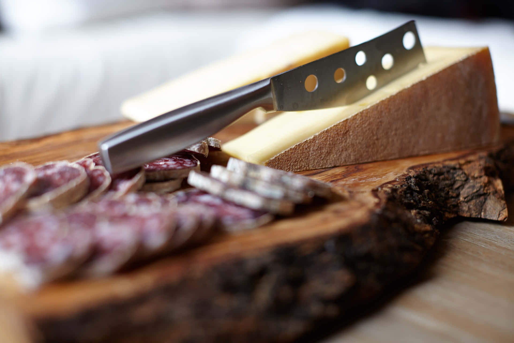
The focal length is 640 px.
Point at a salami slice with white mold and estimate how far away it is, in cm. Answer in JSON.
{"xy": [239, 194], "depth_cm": 30.8}
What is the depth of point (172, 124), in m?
0.35
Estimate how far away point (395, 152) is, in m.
0.43
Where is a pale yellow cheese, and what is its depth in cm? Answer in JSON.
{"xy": [329, 117], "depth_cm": 41.8}
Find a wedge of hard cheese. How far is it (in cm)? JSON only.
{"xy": [386, 119], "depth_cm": 42.3}
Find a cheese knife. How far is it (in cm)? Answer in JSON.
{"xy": [270, 95], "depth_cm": 38.1}
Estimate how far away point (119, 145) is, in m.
0.34
